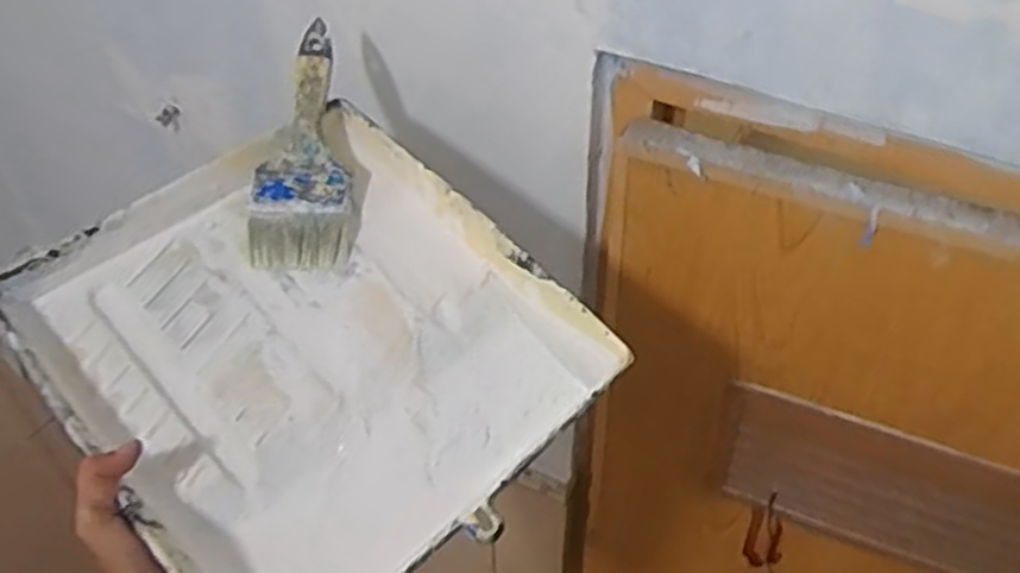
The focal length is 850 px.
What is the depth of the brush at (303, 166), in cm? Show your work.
Edges: (314, 19), (314, 271)
Real size across the line of sight: about 19.7 cm
Size in the image = 271 - 19 = 252 px
Distance = focal length * real size / size in the image = 850 * 19.7 / 252 = 66.4 cm
